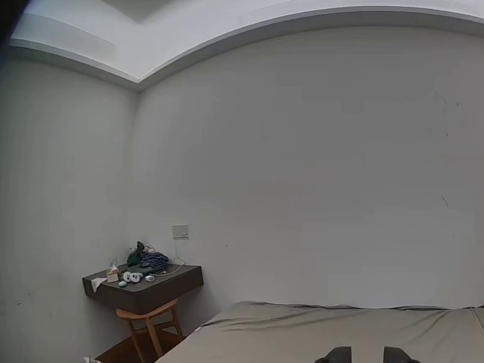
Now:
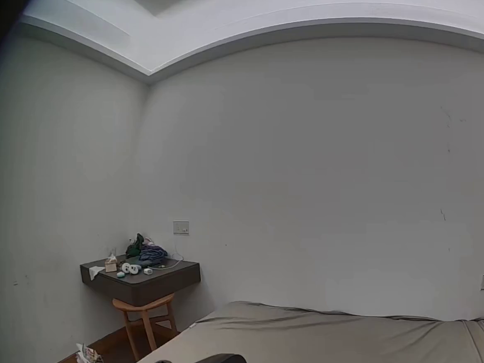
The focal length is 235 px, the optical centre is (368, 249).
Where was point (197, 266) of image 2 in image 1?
[198, 269]
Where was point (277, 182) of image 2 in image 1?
[274, 178]
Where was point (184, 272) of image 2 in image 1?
[186, 276]
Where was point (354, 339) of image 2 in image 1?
[362, 332]
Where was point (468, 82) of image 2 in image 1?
[462, 66]
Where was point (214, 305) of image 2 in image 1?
[219, 307]
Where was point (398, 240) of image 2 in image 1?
[400, 230]
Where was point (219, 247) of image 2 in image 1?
[219, 248]
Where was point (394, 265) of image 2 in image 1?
[398, 255]
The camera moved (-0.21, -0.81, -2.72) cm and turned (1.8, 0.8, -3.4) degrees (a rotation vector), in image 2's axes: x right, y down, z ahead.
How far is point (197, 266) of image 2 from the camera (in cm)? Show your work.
Same point in image 1: (198, 269)
Lens distortion: too large to triangulate
Depth ≈ 137.8 cm
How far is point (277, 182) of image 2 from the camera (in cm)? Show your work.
Same point in image 1: (274, 178)
Lens distortion: too large to triangulate
Depth ≈ 131.2 cm
